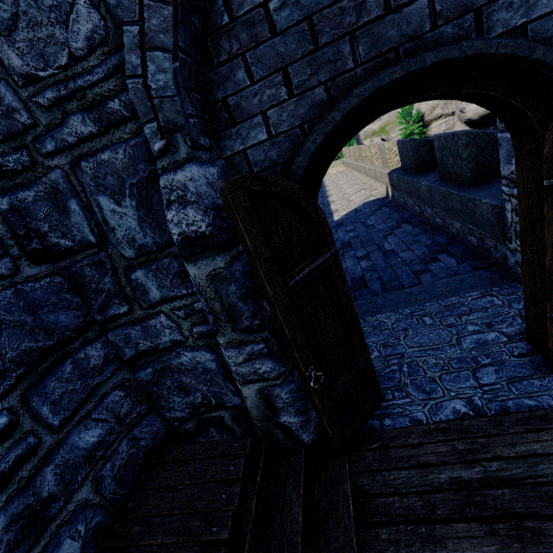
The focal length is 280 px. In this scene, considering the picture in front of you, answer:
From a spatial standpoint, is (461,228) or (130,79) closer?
(130,79)

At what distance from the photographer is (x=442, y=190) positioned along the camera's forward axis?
18.5 feet

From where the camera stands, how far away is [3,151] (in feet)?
6.45

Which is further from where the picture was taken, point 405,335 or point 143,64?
point 405,335

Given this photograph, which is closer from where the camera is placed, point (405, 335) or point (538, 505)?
point (538, 505)

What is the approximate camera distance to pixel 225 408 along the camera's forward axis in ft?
9.30

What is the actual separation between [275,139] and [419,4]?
1.17 m

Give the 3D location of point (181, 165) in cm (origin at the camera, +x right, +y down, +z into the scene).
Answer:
(-61, -70, 175)

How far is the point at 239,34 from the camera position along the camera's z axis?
1886mm

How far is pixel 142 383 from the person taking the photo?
268cm

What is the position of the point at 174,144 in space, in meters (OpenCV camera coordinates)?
(-0.64, -0.83, 1.75)

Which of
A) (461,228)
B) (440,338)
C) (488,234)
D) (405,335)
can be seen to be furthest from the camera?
(461,228)

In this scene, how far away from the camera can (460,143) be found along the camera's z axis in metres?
4.96

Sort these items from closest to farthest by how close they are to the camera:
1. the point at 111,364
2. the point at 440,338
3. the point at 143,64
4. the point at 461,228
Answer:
the point at 143,64, the point at 111,364, the point at 440,338, the point at 461,228

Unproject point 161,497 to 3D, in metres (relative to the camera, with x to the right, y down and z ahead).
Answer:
(-0.93, 1.77, 2.22)

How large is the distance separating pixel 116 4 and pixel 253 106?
0.93 metres

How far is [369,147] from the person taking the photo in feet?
43.6

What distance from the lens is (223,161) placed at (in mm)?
2217

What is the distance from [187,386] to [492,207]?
187 inches

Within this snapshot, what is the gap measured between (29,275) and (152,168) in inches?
49.6

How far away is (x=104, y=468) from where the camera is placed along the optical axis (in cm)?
225

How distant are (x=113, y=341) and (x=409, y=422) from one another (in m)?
2.89

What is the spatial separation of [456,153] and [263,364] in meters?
5.53
